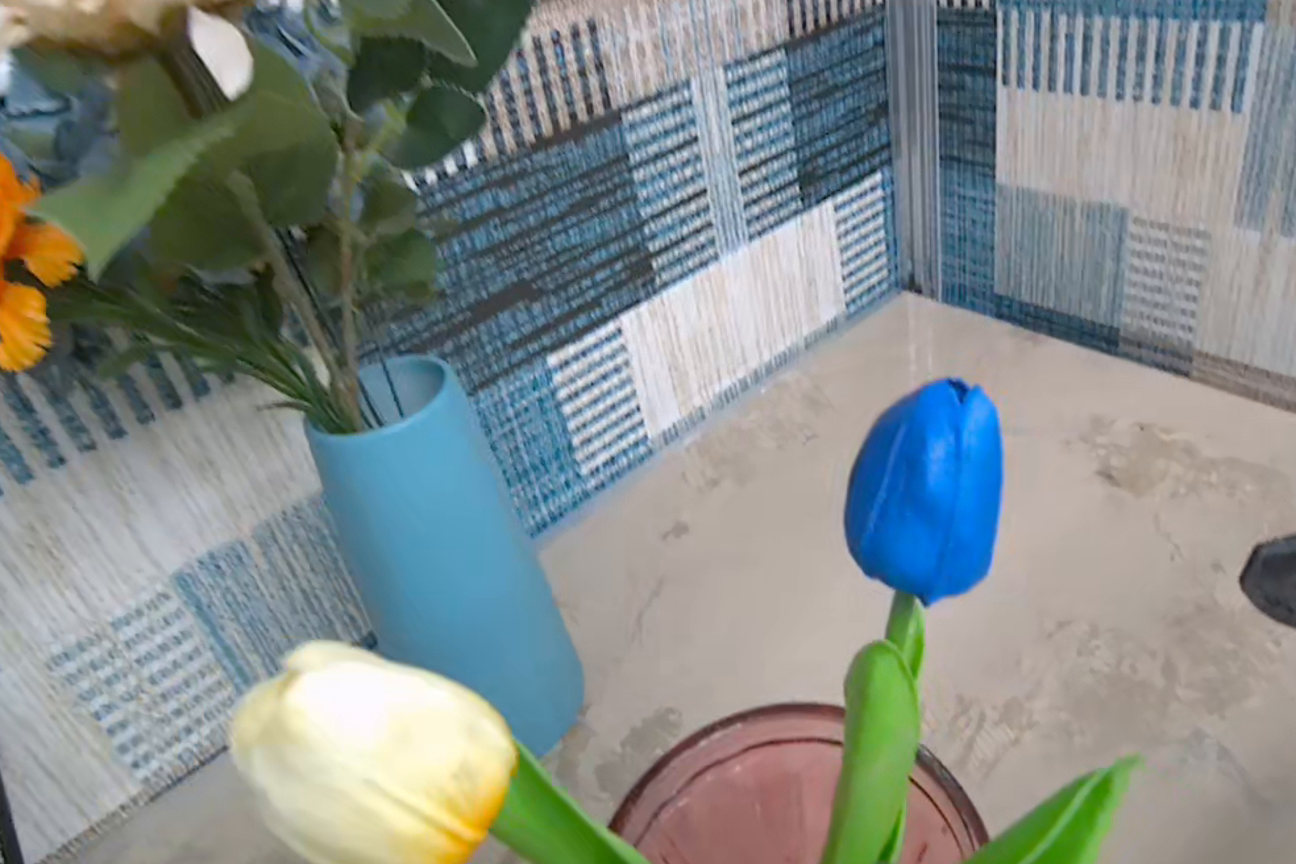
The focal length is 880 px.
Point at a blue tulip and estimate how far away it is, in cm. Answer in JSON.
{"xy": [931, 457], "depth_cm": 17.8}
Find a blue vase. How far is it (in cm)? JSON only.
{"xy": [449, 578], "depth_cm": 43.3}
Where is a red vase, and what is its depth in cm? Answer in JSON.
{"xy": [721, 814], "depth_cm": 24.1}
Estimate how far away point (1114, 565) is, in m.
0.569
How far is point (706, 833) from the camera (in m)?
0.238
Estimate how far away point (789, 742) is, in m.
0.246
